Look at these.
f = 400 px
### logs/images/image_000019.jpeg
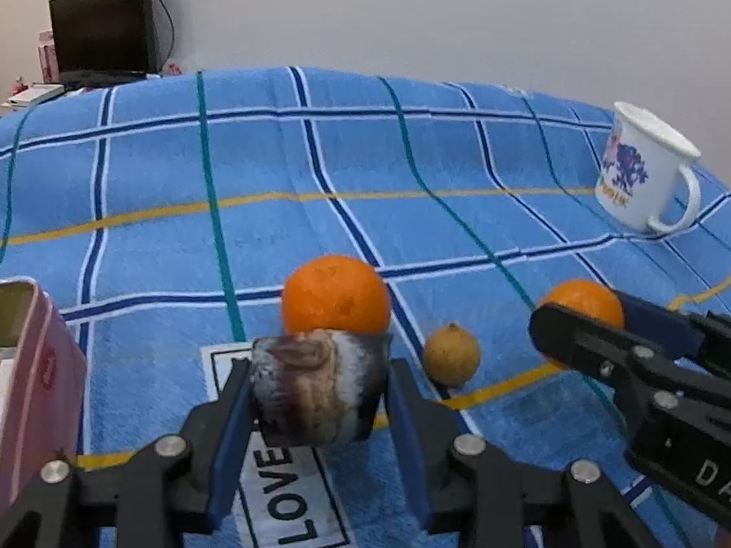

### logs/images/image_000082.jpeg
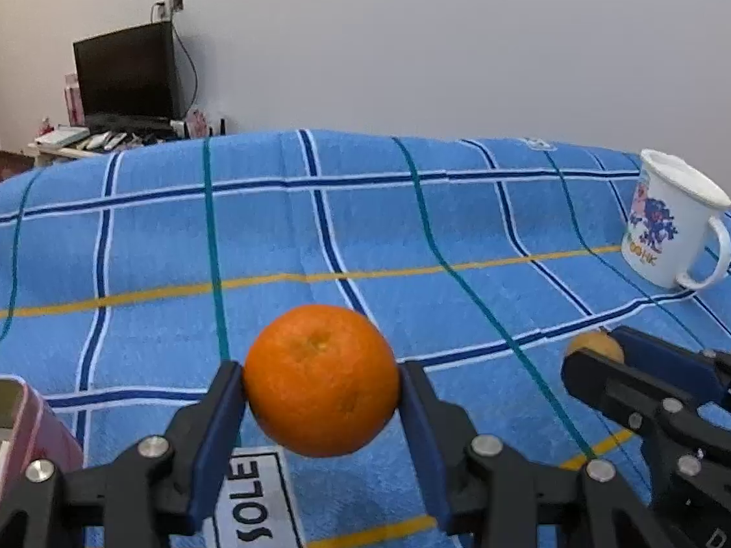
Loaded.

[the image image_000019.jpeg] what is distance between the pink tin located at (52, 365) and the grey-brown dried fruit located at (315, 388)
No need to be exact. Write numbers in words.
Ten centimetres.
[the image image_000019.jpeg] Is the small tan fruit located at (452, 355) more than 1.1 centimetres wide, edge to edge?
Yes.
